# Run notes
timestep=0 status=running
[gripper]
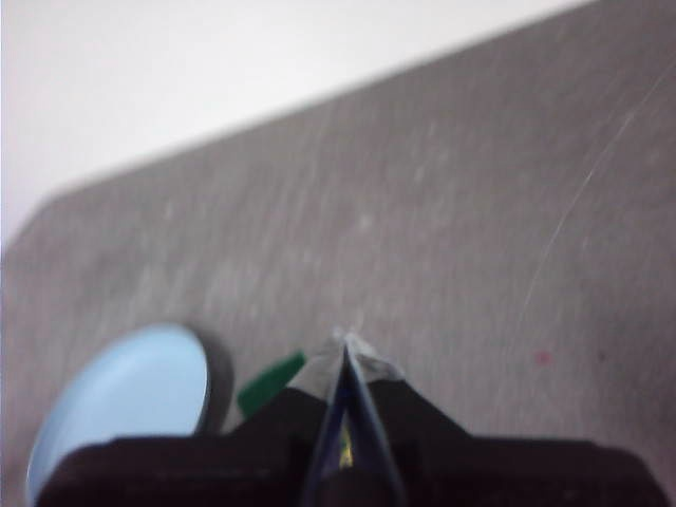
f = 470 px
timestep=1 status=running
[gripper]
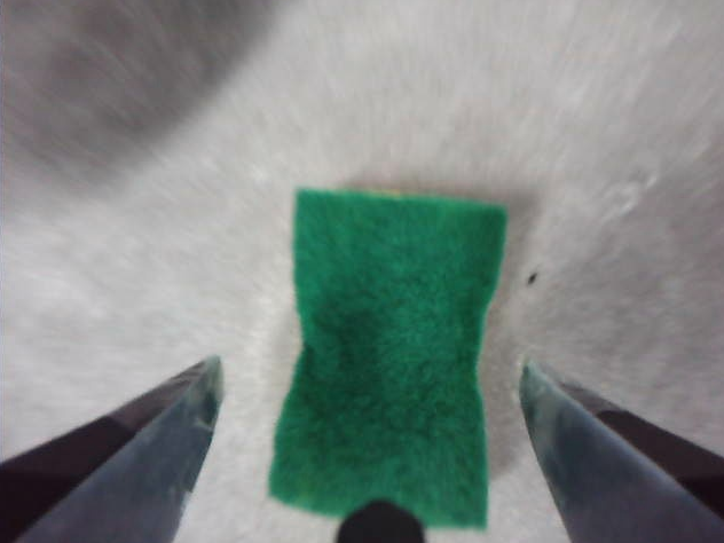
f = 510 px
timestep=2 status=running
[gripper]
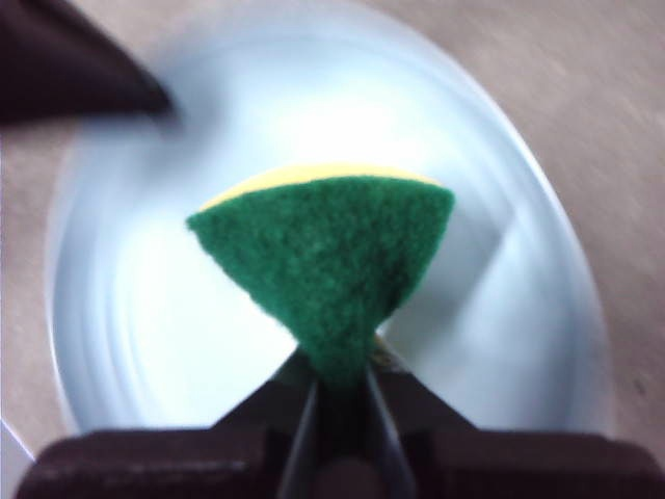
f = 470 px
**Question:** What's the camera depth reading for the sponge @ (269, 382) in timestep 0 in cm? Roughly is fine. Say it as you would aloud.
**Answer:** Thirty-nine centimetres.

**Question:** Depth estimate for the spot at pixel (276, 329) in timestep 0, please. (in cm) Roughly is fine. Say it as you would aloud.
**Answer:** Forty-eight centimetres.

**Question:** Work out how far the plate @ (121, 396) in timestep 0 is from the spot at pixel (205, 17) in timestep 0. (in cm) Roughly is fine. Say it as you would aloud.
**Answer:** Fifty-five centimetres.

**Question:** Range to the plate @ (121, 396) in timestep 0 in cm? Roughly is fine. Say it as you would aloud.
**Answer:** Forty-nine centimetres.

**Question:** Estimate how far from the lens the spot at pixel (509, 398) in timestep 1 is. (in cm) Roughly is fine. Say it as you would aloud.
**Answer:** Nineteen centimetres.

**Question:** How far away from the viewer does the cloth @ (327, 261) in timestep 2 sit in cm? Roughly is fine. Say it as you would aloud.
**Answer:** Eleven centimetres.

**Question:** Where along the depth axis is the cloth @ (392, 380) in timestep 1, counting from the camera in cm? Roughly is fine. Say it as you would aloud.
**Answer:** Sixteen centimetres.

